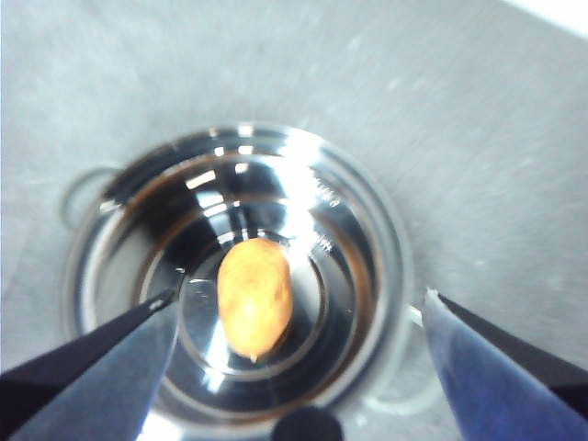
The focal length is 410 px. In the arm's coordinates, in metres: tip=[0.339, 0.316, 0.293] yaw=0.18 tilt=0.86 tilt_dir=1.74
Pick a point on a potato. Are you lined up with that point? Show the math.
Potato: pixel (254, 298)
Going straight down, the gripper lands at: (291, 387)
Offset right in the image ≈ -0.030 m
Offset up in the image ≈ 0.050 m
Image right, in the arm's axes = (cos(yaw), sin(yaw)) = (cos(0.18), sin(0.18)) = (0.984, 0.179)
Image up, in the arm's axes = (-sin(yaw), cos(yaw)) = (-0.179, 0.984)
Move = offset right × image right + offset up × image up = -0.030 × (0.984, 0.179) + 0.050 × (-0.179, 0.984) = (-0.038, 0.044) m
Goal = tip + move = (0.339, 0.316) + (-0.038, 0.044) = (0.301, 0.360) m
Distance to move = √((-0.038)² + 0.044²) = 0.058 m
Lined up (within 0.02 m)? 0.058 ≥ 0.02, so no
